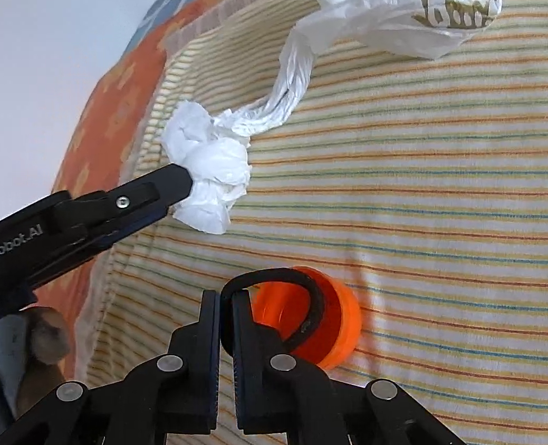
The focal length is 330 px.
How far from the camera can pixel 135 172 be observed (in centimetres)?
29.4

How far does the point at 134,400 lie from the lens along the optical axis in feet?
0.198

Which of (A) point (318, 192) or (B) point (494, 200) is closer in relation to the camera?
(B) point (494, 200)

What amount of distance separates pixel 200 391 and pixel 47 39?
0.952 meters

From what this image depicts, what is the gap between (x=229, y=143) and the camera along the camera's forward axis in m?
0.177

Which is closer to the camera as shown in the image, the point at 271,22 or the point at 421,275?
the point at 421,275

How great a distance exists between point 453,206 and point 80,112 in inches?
34.82

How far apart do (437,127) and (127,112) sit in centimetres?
43.8

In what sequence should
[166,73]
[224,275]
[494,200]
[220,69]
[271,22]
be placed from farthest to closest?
[166,73]
[220,69]
[271,22]
[224,275]
[494,200]

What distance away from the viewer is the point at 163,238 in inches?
9.26

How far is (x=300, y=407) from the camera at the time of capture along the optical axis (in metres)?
0.063

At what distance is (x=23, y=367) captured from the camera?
109 mm

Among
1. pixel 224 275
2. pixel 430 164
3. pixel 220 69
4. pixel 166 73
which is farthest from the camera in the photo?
pixel 166 73

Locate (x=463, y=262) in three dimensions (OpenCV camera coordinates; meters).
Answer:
(0.078, 0.016, 0.115)

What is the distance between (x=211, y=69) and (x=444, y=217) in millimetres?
247

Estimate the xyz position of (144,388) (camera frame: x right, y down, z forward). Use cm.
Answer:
(-2.9, 4.0, 6.5)

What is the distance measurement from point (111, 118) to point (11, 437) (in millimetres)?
553

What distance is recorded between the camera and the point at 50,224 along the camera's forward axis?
91 millimetres

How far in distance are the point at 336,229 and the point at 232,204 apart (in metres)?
0.070

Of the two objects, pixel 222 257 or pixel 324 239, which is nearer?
pixel 324 239

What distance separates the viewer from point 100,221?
0.116m

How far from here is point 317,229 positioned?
16.2 centimetres

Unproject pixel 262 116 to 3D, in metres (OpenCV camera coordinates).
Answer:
(-0.006, -0.065, 0.193)
